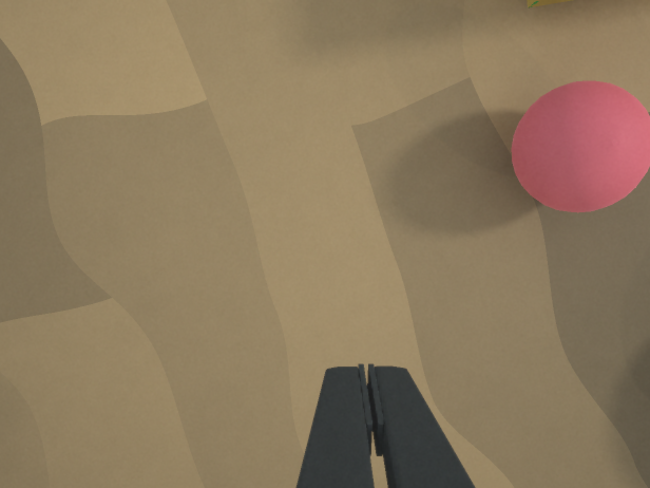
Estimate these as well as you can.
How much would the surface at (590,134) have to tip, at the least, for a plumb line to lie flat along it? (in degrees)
68 degrees
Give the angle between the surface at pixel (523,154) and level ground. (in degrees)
78 degrees
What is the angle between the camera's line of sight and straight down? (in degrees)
6 degrees
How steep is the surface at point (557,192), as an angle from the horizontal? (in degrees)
62 degrees
